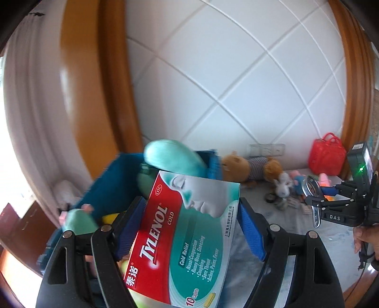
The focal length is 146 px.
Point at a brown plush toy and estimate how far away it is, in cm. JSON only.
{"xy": [239, 166], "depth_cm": 70.1}
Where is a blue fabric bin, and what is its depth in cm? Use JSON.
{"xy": [111, 185], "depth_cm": 48.7}
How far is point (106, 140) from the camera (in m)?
0.67
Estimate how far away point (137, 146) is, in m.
0.74
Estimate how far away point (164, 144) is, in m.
0.46
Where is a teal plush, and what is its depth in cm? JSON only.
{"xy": [171, 159], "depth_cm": 45.5}
